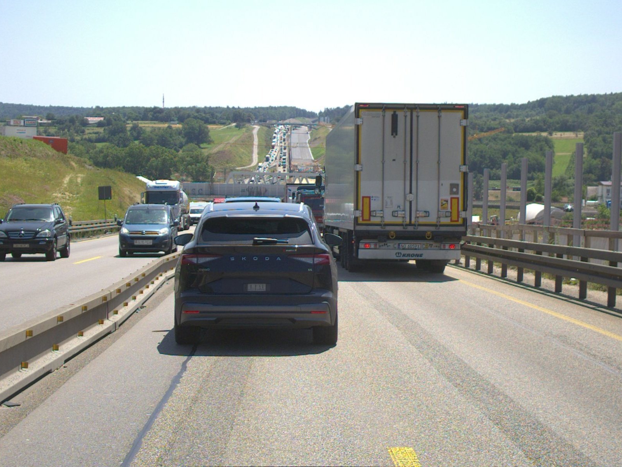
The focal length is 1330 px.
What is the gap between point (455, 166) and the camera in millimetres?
30166

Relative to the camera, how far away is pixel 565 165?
49768mm

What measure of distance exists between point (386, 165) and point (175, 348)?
16.0 metres

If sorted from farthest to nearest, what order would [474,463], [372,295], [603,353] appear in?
1. [372,295]
2. [603,353]
3. [474,463]

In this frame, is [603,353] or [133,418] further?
[603,353]

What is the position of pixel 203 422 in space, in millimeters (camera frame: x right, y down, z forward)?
(-781, 1363, 9667)

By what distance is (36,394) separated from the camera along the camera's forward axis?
11.0 meters

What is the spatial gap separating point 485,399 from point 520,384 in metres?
0.99

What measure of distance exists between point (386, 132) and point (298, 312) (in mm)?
16843

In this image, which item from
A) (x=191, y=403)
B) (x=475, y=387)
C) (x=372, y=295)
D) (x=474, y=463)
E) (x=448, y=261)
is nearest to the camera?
(x=474, y=463)

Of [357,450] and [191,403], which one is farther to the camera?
[191,403]

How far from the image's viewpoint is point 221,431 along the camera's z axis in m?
9.19

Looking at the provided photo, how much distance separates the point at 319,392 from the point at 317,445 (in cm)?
252

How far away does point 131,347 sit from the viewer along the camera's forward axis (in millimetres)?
14671

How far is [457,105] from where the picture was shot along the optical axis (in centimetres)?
3013

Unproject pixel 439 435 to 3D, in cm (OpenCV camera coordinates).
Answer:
(89, 138, 921)

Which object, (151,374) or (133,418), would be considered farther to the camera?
(151,374)

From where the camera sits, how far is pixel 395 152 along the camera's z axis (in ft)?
98.9

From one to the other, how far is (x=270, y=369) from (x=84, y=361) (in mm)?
1953

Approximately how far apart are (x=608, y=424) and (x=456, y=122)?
67.9 feet

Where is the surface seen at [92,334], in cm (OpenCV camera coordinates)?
(-233, 106, 1418)

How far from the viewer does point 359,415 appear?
32.9 feet

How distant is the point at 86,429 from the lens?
9.29 metres
